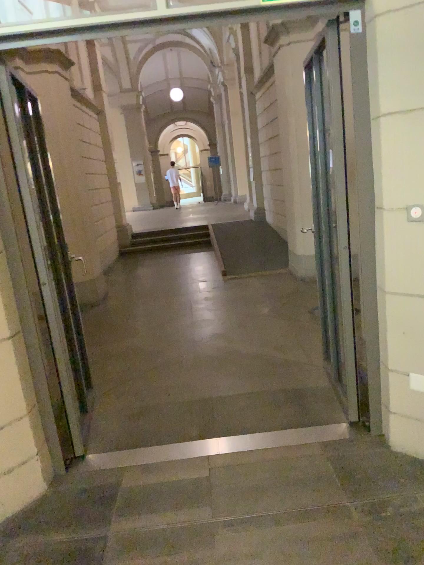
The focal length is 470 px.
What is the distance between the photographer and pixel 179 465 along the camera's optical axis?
2.48 meters

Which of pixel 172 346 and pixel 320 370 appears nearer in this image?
pixel 320 370

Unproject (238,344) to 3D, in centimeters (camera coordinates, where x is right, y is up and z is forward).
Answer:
(22, -56, 412)

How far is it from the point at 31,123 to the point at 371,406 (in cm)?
238

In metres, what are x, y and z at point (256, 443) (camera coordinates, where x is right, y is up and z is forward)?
(0.24, -0.89, 2.57)

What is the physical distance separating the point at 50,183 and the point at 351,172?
5.83 feet

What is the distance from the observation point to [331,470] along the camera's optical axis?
2.30 meters

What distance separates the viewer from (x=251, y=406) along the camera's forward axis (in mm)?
3004

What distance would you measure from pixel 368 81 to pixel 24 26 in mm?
1533

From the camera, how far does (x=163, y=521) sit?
2084 millimetres

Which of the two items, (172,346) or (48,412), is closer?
(48,412)

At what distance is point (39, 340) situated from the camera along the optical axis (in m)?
2.40

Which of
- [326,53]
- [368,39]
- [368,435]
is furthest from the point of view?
[368,435]

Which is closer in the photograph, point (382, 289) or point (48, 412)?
point (382, 289)

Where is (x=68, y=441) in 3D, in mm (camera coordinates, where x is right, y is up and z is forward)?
(-786, -875, 2562)

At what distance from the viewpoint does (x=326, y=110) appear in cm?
245

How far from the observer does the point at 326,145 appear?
253 centimetres

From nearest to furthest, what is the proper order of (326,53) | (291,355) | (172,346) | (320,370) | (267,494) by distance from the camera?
(267,494) < (326,53) < (320,370) < (291,355) < (172,346)

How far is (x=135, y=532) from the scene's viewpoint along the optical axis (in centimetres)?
204

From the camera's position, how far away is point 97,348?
4.38 meters

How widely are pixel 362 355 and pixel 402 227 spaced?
75 cm

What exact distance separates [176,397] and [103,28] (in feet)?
7.40

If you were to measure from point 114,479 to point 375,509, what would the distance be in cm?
126
